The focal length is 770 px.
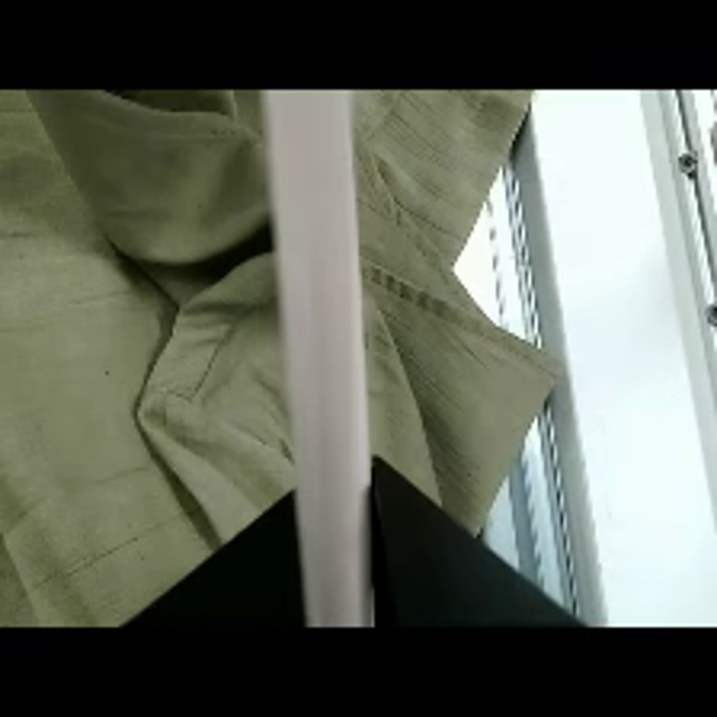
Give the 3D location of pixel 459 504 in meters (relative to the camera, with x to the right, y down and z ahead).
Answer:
(0.043, 0.046, 0.268)

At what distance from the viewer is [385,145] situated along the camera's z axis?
283 millimetres

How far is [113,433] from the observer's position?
21.9 cm

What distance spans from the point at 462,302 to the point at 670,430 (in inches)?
4.11

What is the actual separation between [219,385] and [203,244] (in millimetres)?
44

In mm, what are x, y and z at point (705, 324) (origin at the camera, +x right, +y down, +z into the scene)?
(158, -20, 327)

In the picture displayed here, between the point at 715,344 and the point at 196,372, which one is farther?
the point at 715,344

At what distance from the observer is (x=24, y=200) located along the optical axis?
8.82 inches

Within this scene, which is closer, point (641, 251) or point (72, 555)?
point (72, 555)

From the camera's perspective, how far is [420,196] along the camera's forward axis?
11.29 inches

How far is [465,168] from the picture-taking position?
0.297m

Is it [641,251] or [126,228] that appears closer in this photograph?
[126,228]

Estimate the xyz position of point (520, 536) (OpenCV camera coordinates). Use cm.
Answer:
(6.9, 6.1, 28.4)

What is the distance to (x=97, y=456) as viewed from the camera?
21.1cm

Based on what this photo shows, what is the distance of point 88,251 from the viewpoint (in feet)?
0.755

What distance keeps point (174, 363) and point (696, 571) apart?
0.219 m

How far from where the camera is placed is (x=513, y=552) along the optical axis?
0.282 metres

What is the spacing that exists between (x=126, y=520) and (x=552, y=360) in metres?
0.169

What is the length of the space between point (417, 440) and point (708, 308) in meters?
0.156

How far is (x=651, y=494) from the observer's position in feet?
0.991

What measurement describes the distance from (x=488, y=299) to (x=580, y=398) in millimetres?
53
